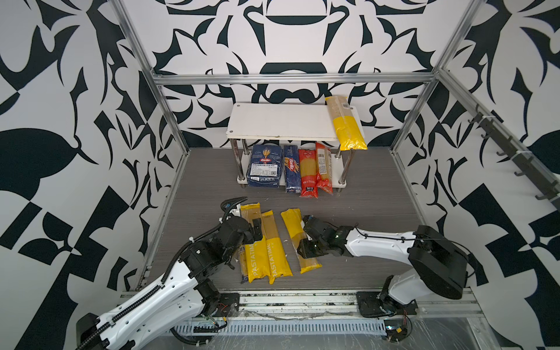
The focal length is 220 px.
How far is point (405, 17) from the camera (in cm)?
78.1
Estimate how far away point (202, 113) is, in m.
1.10
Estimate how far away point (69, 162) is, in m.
0.58
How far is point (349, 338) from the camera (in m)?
0.69
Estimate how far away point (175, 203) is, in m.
1.03
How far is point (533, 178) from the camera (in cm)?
56.7
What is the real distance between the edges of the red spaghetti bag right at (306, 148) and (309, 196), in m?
0.27
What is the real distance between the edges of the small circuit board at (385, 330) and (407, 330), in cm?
6.8
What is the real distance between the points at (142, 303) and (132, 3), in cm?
93.1
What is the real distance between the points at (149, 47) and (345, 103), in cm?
80.0
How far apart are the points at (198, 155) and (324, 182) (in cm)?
70.9
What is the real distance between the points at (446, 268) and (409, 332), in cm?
41.1
